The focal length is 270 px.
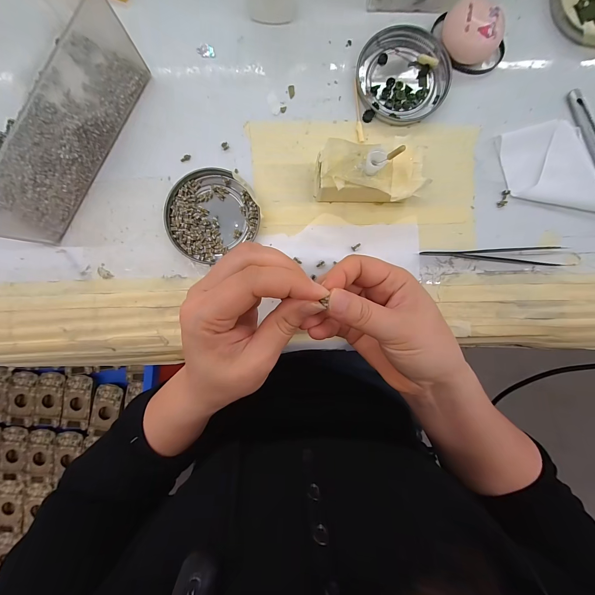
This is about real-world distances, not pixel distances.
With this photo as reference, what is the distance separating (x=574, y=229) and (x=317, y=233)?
22.9 centimetres

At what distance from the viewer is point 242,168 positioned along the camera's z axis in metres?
0.243

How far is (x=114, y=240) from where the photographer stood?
244 millimetres

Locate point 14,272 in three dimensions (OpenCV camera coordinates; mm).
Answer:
(-252, -22, 244)

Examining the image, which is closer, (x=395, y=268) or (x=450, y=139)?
(x=395, y=268)

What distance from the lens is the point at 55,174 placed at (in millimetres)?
226

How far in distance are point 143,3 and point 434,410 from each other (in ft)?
1.405

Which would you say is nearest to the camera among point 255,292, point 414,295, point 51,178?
point 255,292

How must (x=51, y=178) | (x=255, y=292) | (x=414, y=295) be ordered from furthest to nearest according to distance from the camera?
1. (x=51, y=178)
2. (x=414, y=295)
3. (x=255, y=292)

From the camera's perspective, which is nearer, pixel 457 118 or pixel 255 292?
pixel 255 292

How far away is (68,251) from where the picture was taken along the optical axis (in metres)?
0.244

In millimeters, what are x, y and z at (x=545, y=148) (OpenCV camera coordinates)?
(218, -131, 241)

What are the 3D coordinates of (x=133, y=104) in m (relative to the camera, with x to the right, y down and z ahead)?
(-0.142, -0.167, 0.237)

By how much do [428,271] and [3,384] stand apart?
744 mm

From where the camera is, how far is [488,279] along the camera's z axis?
0.799 ft

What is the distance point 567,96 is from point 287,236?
0.907 feet

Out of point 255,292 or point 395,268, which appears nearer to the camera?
point 255,292

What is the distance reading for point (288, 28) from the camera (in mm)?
242

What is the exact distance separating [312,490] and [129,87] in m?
0.345

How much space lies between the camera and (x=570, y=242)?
24.6cm

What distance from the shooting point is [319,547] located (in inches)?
6.18

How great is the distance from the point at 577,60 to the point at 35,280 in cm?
51.8

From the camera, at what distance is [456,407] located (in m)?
0.204
